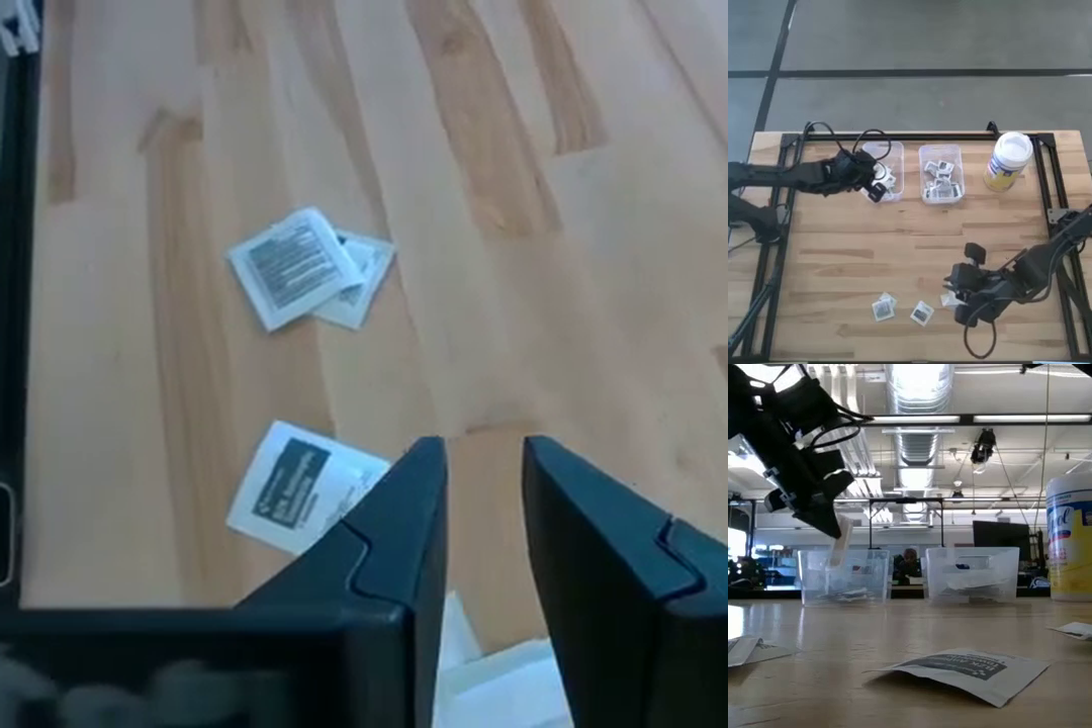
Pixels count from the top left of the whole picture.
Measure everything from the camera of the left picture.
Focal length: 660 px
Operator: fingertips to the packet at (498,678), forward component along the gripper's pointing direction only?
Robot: ~9.5 cm
